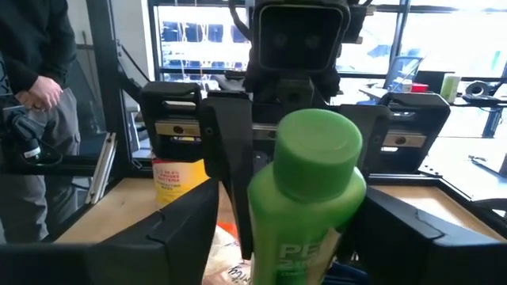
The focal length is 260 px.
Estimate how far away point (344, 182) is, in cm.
6.9
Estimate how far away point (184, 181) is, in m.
0.44
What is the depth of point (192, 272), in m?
0.07
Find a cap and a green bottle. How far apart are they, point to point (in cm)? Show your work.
Cap: pixel (319, 139), depth: about 6.8 cm
Green bottle: pixel (306, 190), depth: about 6.8 cm
Difference in the image plane: about 1.4 cm
Depth difference = 6.8 - 6.8 = 0.0 cm
Straight-line distance = sqrt(difference in the image plane^2 + depth difference^2) = sqrt(1.4^2 + 0.0^2) = 1.4 cm
